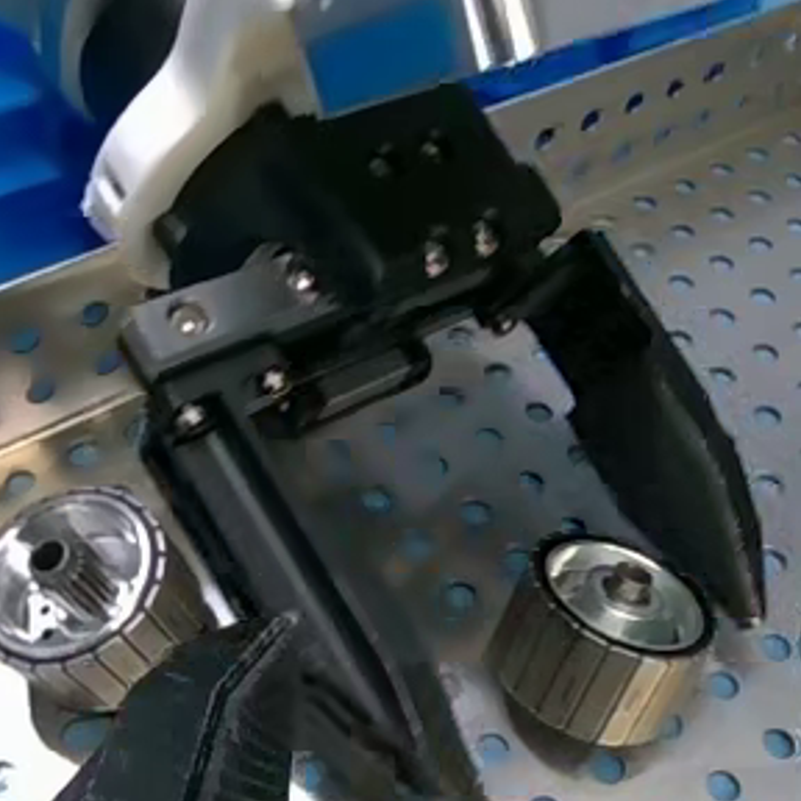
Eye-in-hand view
will need to grip the metal roller at 602,638, how wide is it
Answer in cm. A rough figure will do. Return JSON. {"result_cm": 3}
